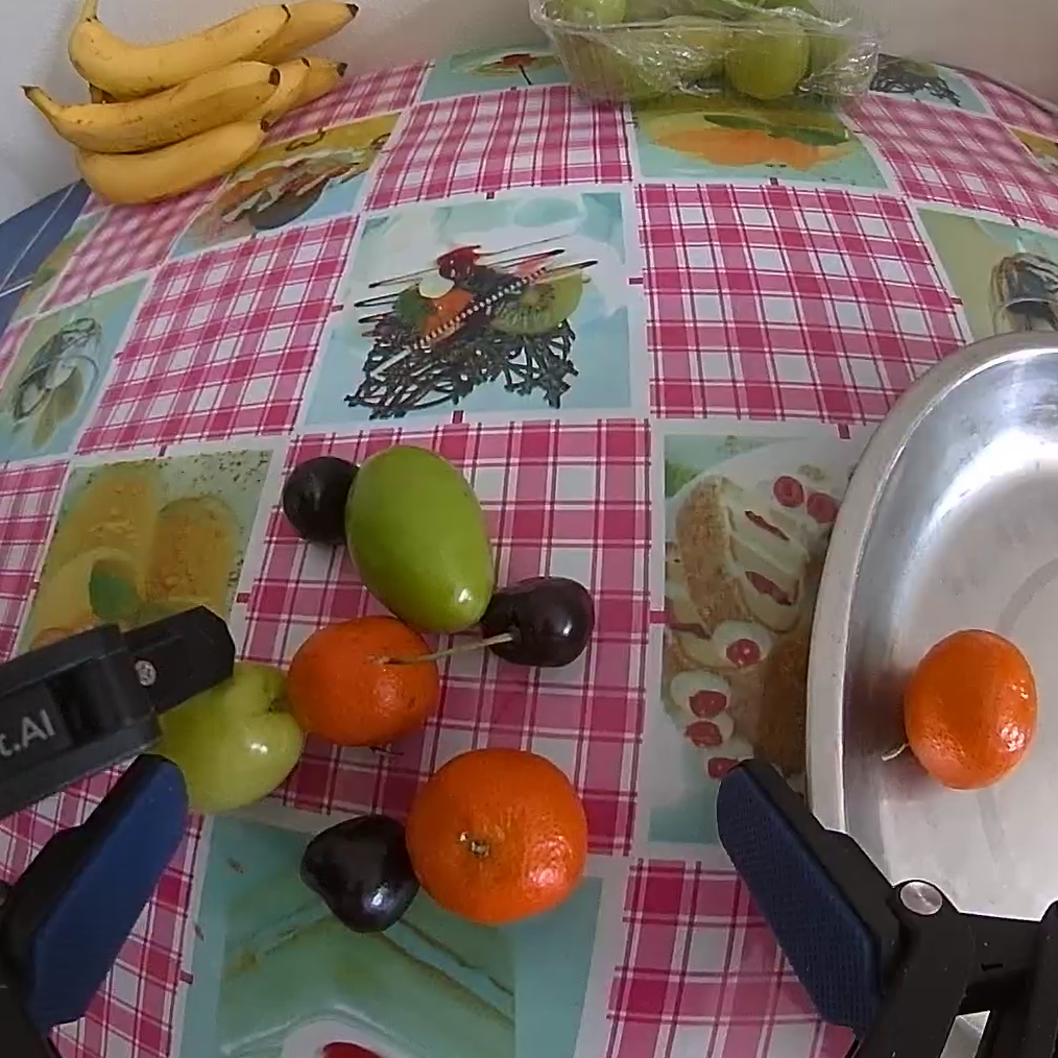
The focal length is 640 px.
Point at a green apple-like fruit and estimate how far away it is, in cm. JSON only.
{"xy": [232, 739], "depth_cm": 14.6}
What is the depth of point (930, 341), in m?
0.17
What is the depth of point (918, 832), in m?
0.12
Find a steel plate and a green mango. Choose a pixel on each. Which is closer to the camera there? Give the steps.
Steel plate: pixel (957, 421), depth ≈ 13.0 cm
Green mango: pixel (419, 537), depth ≈ 15.2 cm
Compare the depths: 13.0 < 15.2
Answer: steel plate
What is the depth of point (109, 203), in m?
0.39
